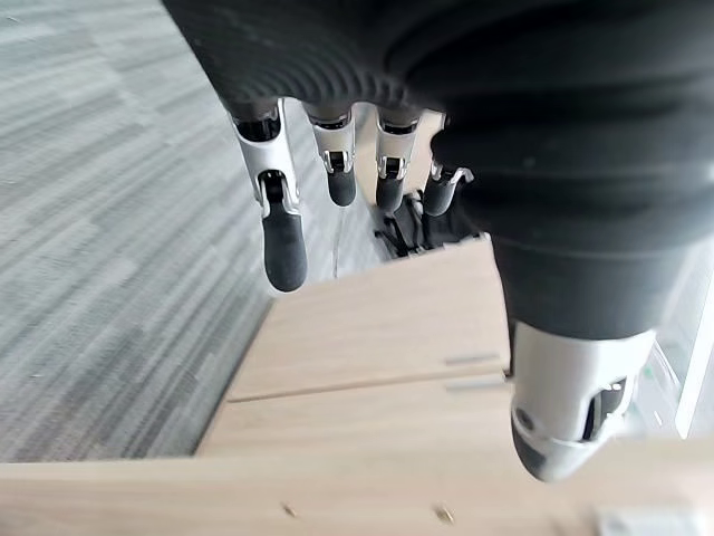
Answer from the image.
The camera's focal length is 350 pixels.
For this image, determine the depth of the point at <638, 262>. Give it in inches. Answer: 2.1 inches.
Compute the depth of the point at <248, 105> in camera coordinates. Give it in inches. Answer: 3.7 inches.
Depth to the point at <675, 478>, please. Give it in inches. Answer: 5.5 inches.
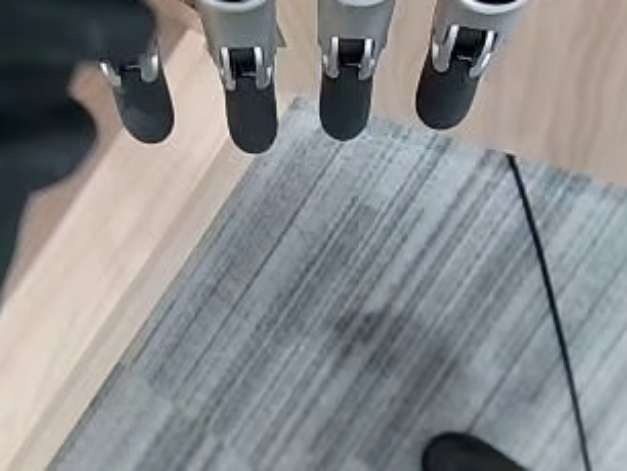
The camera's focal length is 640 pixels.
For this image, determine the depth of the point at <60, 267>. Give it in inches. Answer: 25.9 inches.
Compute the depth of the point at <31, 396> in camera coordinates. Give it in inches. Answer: 24.7 inches.
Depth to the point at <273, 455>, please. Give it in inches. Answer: 24.9 inches.
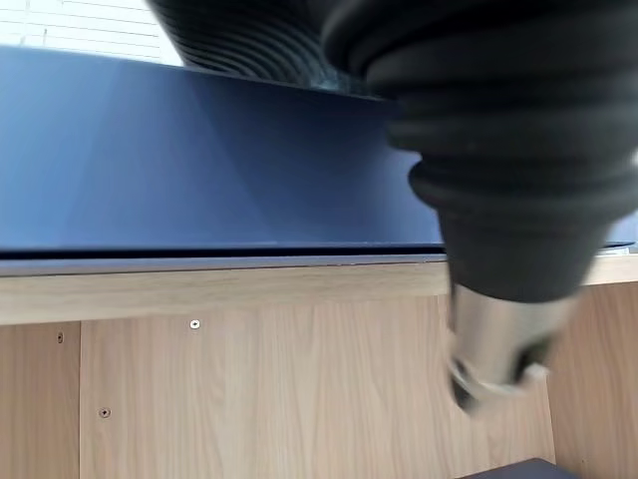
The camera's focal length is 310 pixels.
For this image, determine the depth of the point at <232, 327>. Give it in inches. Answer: 12.4 inches.
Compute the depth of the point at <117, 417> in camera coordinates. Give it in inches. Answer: 11.5 inches.
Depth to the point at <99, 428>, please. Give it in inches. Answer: 11.3 inches.
